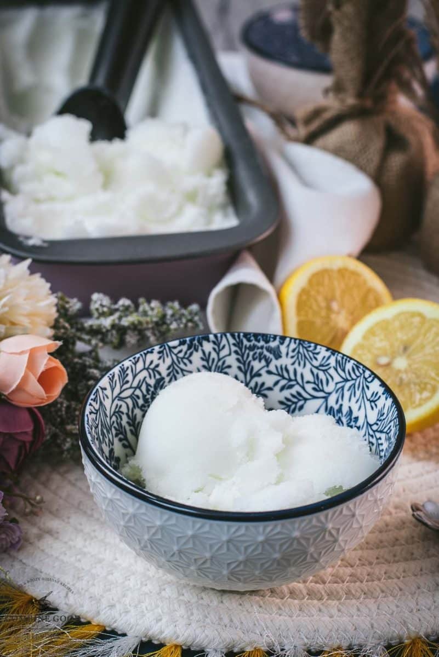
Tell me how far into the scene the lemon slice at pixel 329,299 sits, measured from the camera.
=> 56.2cm
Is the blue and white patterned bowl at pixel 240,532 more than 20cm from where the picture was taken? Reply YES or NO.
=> YES
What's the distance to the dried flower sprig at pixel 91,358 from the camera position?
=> 50.8cm
